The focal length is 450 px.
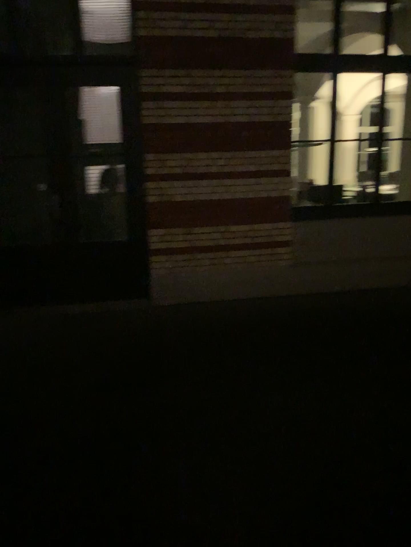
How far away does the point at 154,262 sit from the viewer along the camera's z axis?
4.82 m

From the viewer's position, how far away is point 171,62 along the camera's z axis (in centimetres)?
439

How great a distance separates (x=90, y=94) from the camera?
14.9 feet

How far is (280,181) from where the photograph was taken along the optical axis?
4816mm

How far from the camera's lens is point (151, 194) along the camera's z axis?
15.3 ft

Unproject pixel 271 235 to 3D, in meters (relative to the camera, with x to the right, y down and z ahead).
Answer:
(0.73, -0.35, 4.95)

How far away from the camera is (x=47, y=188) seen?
468 cm

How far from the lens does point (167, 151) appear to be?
459cm

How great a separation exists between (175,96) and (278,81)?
1.05m

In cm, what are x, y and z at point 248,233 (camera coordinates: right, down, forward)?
(47, -37, 491)

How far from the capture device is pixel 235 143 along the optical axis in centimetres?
466

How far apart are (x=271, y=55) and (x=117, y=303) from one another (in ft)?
9.85

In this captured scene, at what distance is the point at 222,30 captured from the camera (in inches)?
173

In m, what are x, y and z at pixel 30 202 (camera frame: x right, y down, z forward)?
(-1.81, -0.67, 4.69)
